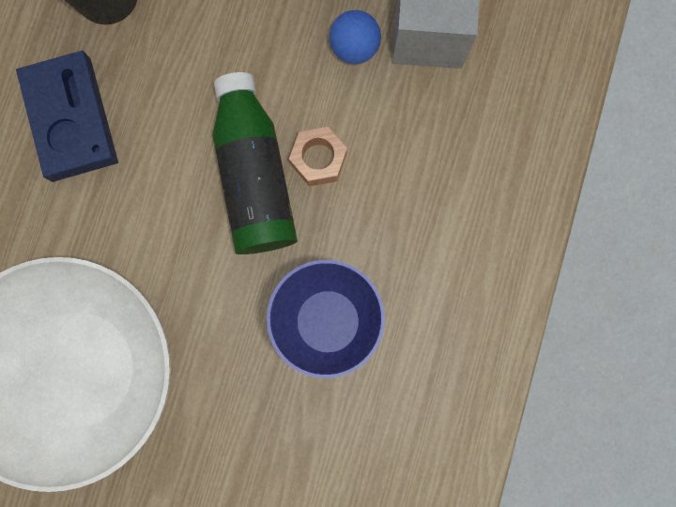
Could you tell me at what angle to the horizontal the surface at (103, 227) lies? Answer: 0°
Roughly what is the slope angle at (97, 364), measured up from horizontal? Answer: 0°
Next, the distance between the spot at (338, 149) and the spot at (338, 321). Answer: 13 cm
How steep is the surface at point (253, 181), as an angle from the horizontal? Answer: 3°
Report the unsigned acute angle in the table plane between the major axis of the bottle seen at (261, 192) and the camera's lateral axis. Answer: 78°
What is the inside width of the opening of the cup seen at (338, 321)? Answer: 7 cm
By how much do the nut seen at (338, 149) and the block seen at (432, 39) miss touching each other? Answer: 8 cm
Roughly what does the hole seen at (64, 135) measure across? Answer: 3 cm
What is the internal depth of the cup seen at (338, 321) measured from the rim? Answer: 9 cm
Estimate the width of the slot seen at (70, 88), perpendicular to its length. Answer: 1 cm
